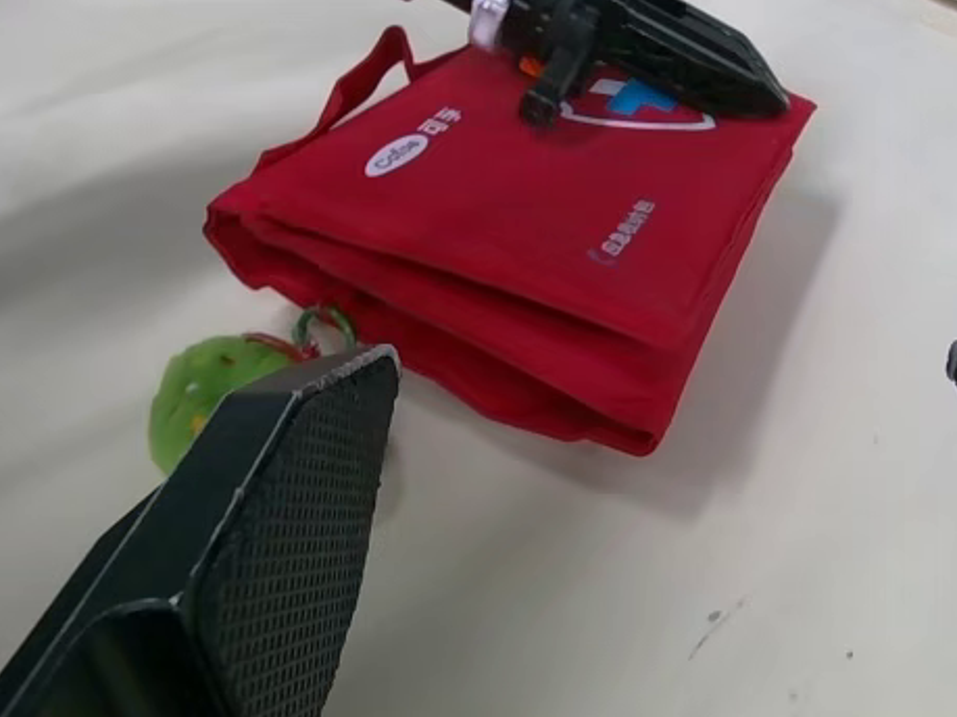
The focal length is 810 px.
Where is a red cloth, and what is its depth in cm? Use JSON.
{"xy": [541, 269], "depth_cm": 24.5}
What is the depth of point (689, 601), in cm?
23.8
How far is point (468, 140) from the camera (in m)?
0.287
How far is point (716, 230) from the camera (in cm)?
27.1
